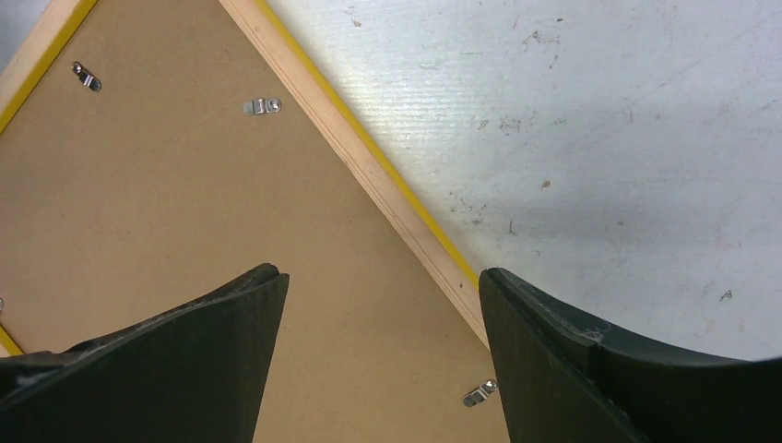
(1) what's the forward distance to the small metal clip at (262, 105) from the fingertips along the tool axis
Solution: 11.4 centimetres.
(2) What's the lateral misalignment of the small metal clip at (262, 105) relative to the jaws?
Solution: 6.8 centimetres to the left.
